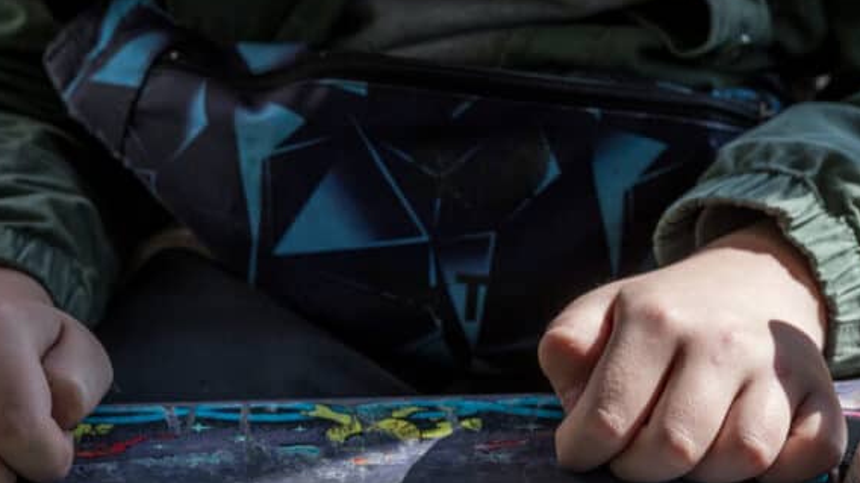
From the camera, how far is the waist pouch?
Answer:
37.2 inches.
